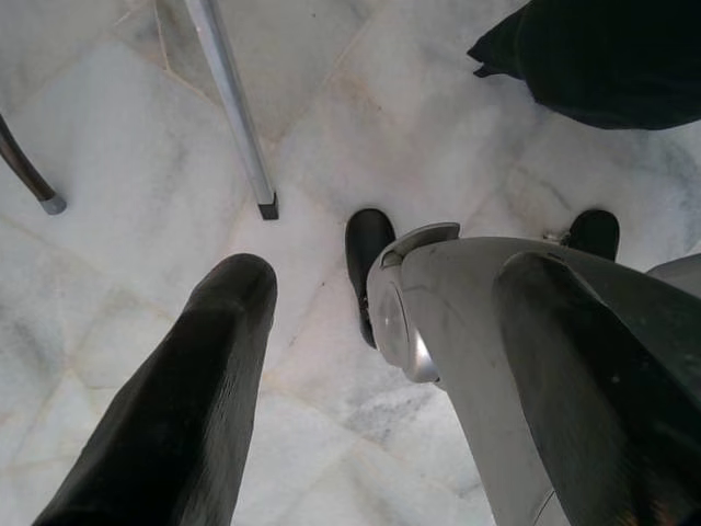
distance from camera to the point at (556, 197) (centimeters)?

60.7cm.

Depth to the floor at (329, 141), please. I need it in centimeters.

58.9cm.

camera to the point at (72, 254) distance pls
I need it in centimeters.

60.6cm.

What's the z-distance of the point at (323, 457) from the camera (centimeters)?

65.9cm.

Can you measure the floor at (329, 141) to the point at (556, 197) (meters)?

0.324m.

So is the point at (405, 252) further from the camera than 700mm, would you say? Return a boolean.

False

